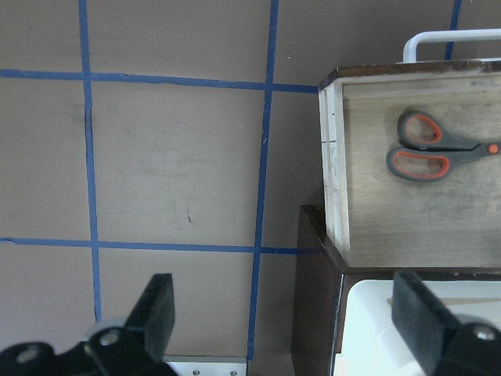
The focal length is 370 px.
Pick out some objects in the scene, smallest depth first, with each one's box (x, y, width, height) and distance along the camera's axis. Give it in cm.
- white plastic container: [333, 280, 168, 96], 27.4 cm
- gray and red scissors: [387, 110, 114, 72], 39.6 cm
- wooden drawer: [319, 61, 182, 205], 41.2 cm

